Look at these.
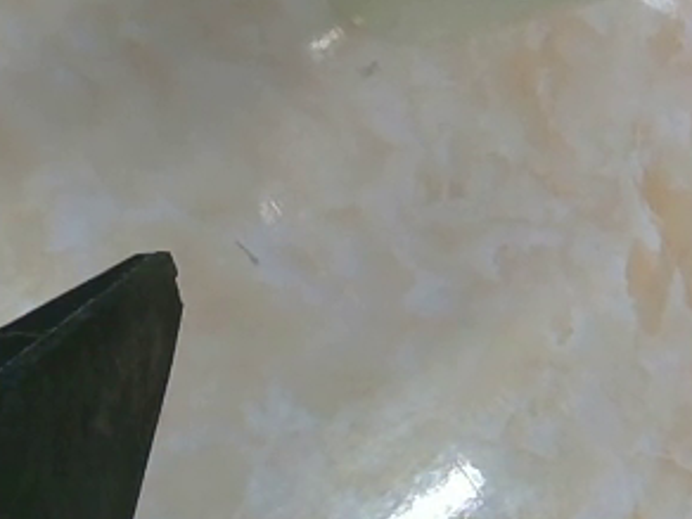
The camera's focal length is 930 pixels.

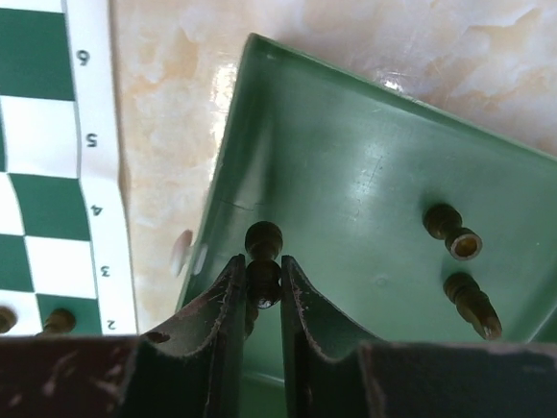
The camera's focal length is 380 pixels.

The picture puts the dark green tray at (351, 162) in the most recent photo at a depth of 0.180 meters.
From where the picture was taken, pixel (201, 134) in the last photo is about 0.179 meters away.
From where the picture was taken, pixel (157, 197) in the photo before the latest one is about 0.251 meters away.
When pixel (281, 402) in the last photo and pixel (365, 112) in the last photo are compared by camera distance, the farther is pixel (281, 402) in the last photo.
